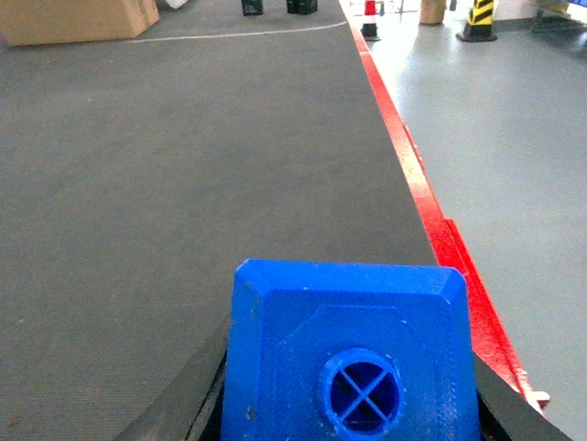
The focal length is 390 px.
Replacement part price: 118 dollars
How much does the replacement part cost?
The replacement part costs 118 dollars.

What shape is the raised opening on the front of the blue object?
It is round, with a cross shape inside it.

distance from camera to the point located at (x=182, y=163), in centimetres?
64.3 cm

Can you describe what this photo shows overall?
A blue plastic-looking object sits at the bottom of the view, with dark parts on either side of it. Beyond it is a wide dark grey surface bordered on the right by a red strip, with a smoother grey area past the strip. A cardboard-coloured box and several small objects are visible along the top.

